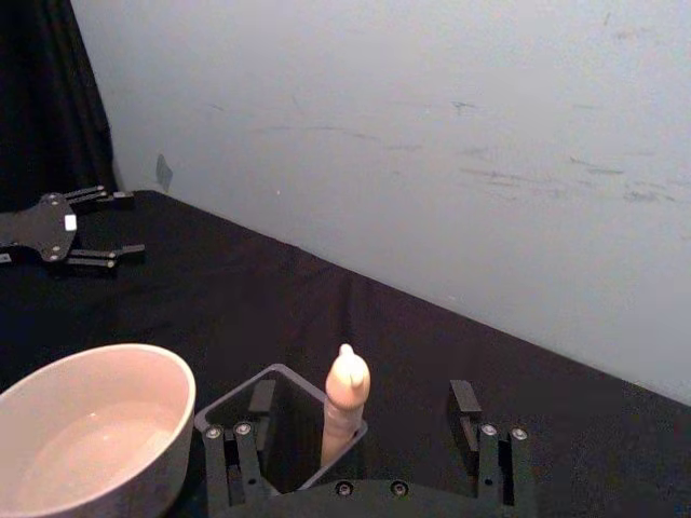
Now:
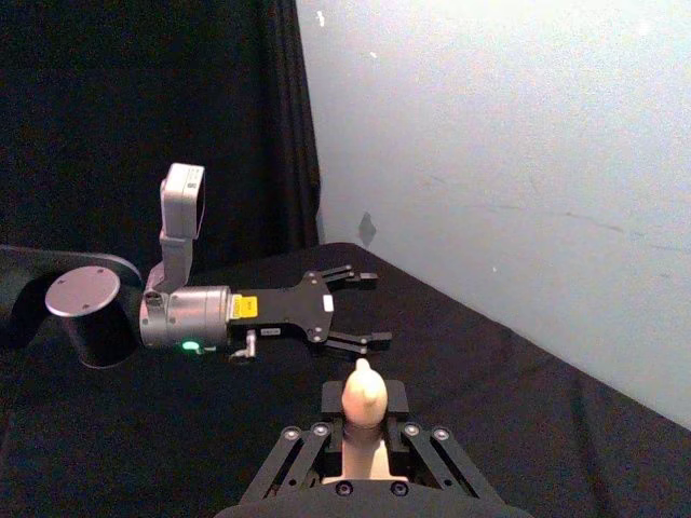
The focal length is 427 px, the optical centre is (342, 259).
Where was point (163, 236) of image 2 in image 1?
out of view
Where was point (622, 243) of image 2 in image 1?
[366, 148]
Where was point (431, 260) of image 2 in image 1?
[225, 194]
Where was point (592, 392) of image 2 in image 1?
[357, 284]
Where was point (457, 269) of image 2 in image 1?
[248, 198]
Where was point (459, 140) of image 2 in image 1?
[231, 65]
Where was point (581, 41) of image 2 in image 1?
out of view
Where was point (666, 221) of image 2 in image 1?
[391, 123]
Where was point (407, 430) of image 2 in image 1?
on the gripper
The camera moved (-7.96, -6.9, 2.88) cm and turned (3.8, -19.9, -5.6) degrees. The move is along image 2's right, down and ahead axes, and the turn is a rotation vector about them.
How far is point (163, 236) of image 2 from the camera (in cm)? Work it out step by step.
In image 1: out of view, so can't triangulate
Depth ≈ 30.4 cm
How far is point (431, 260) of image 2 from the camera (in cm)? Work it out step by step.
In image 1: (225, 194)
Lens distortion: small
Corrected for the turn = (225, 194) rotated by (-3.8, 19.9, 5.6) degrees = (382, 221)
Disparity in x = 382 - 431 = -49 px
Pixels from centre = 382 - 342 = 40 px
Depth = (focal length * move right - pixels from centre * move ahead) / disparity = (427 * (-7.96) - 40 * 2.88) / (-49) = (-3398.92 - 115.2) / (-49) = -3514.12 / (-49) = 71.7 cm
